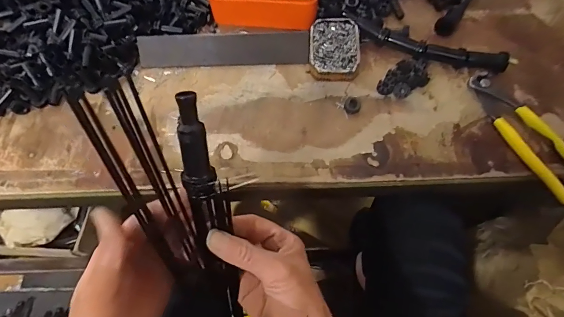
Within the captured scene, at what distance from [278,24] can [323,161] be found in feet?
0.663

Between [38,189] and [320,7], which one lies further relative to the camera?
[320,7]

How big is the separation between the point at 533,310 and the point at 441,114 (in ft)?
0.793

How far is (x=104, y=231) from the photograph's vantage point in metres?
0.237

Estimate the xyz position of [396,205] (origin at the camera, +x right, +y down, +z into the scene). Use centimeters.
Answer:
(14.3, 5.9, 43.6)

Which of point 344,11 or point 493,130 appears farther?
point 344,11

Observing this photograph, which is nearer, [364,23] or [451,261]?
[451,261]

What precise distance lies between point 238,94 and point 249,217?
0.189m

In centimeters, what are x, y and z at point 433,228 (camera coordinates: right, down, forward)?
(17.7, 8.2, 40.6)

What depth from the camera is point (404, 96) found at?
1.364 ft

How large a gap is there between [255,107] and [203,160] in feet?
0.626

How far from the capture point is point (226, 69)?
17.72 inches

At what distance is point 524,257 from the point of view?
0.429 meters

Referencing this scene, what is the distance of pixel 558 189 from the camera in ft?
1.123

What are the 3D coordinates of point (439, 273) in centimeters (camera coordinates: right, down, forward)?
(17.7, 12.9, 39.0)

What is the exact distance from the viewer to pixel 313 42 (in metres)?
0.439

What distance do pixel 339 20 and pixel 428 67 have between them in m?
0.128

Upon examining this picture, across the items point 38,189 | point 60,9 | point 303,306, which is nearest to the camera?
point 303,306

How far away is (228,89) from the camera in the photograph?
1.436ft

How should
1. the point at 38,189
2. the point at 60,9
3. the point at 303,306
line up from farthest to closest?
the point at 60,9
the point at 38,189
the point at 303,306

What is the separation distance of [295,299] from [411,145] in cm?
22.4

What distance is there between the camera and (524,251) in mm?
433

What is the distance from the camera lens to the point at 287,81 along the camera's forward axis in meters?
0.438
